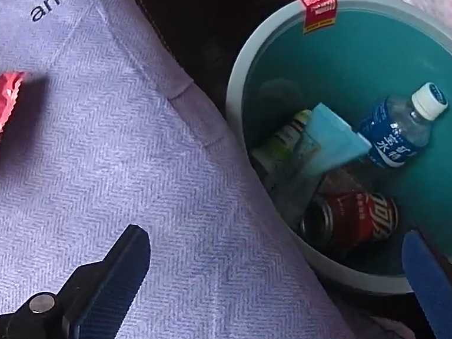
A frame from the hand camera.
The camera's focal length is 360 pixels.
Were the photo reflected across its horizontal midline, where would the blue-labelled bottle near (396,129) end up, right or left?
Answer:
Right
To retreat from the teal bin near (383,47), should a gripper at the image's centre head right or left in the picture?
Answer:
Left
